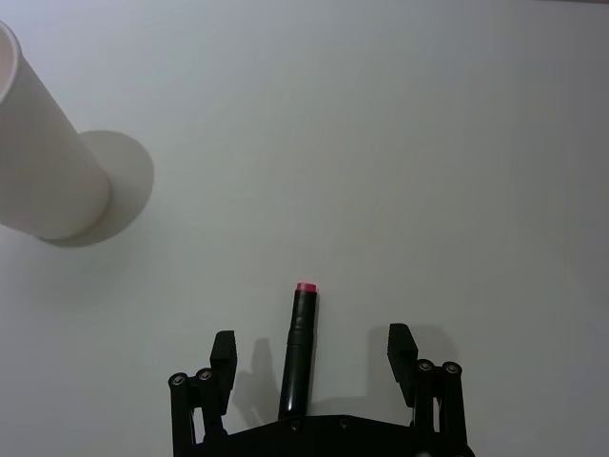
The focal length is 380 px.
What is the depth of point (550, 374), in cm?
21.9
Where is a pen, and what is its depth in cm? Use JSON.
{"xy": [297, 347], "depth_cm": 21.1}
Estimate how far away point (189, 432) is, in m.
0.12
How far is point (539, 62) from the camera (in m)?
0.30
